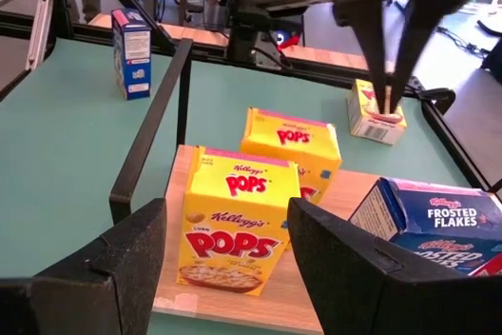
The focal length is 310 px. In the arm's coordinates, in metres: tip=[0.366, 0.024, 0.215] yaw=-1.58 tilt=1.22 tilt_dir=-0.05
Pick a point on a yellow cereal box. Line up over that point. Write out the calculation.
Yellow cereal box: at (241, 187)
Going straight down, the gripper lands: below the image
Gap right in the image ~ 0.016 m
Gap up in the image ~ 0.060 m
Image right, in the arm's axes = (cos(yaw), sin(yaw)) = (cos(-1.58), sin(-1.58)) = (-0.009, -1.000)
Image up, in the arm's axes = (-sin(yaw), cos(yaw)) = (1.000, -0.009)
Move = gap right * image right + gap up * image up = 0.016 * (-0.009, -1.000) + 0.060 * (1.000, -0.009) = (0.060, -0.017) m
New position = tip + move = (0.366, 0.024) + (0.060, -0.017) = (0.426, 0.007) m
Distance to move = sqrt(0.060**2 + (-0.017)**2) = 0.062 m
Lined up to begin with (within 0.02 m)? 0.062 >= 0.02, so no
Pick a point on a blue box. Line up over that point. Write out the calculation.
Blue box: at (445, 221)
Going straight down, the gripper lands: below the image
Gap right in the image ~ 0.139 m
Gap up in the image ~ 0.045 m
Image right, in the arm's axes = (cos(yaw), sin(yaw)) = (cos(-1.58), sin(-1.58)) = (-0.009, -1.000)
Image up, in the arm's axes = (-sin(yaw), cos(yaw)) = (1.000, -0.009)
Move = gap right * image right + gap up * image up = 0.139 * (-0.009, -1.000) + 0.045 * (1.000, -0.009) = (0.044, -0.139) m
New position = tip + move = (0.366, 0.024) + (0.044, -0.139) = (0.410, -0.115) m
Distance to move = sqrt(0.044**2 + (-0.139)**2) = 0.146 m
Lined up to begin with (within 0.02 m)? 0.146 >= 0.02, so no
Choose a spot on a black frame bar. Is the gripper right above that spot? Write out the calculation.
Black frame bar: at (179, 69)
Going straight down, the gripper lands: below the image
Gap right in the image ~ -0.029 m
Gap up in the image ~ 0.170 m
Image right, in the arm's axes = (cos(yaw), sin(yaw)) = (cos(-1.58), sin(-1.58)) = (-0.009, -1.000)
Image up, in the arm's axes = (-sin(yaw), cos(yaw)) = (1.000, -0.009)
Move = gap right * image right + gap up * image up = -0.029 * (-0.009, -1.000) + 0.170 * (1.000, -0.009) = (0.170, 0.027) m
New position = tip + move = (0.366, 0.024) + (0.170, 0.027) = (0.536, 0.051) m
Distance to move = sqrt(0.170**2 + 0.027**2) = 0.172 m
Lined up (within 0.02 m)? 0.172 >= 0.02, so no
